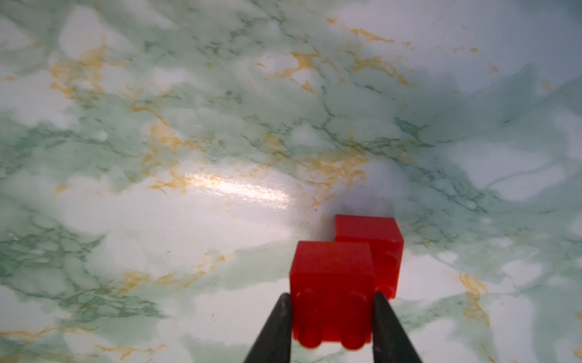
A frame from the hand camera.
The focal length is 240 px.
**Question:** I wonder if the point at column 469, row 336 is further away from the camera than the short red brick located at column 331, row 279.
**Answer:** Yes.

**Question:** I wonder if the point at column 205, row 259 is further away from the camera than the point at column 447, row 263.
**Answer:** Yes.

**Question:** Say the depth of the point at column 133, row 74. Answer in millimetres. A rough figure will do. Write numbers in words.
**Answer:** One hundred eighteen millimetres.

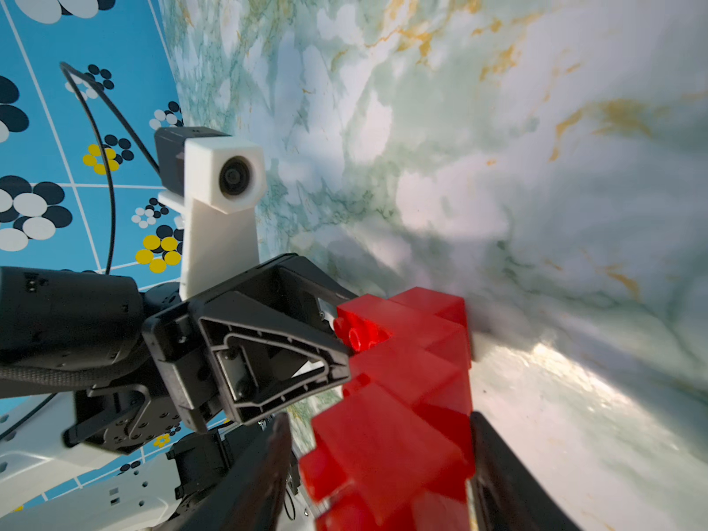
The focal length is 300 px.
**Question:** I wonder if the point at column 344, row 233 is further away from the camera than the lego located at column 393, row 441.
**Answer:** Yes.

**Question:** I wonder if the point at column 511, row 95 is further away from the camera than the point at column 447, row 218.
**Answer:** No.

**Question:** Say the depth of the point at column 585, row 188. Answer in millimetres. A rough figure will do. Write numbers in words.
**Answer:** Eighty-one millimetres.

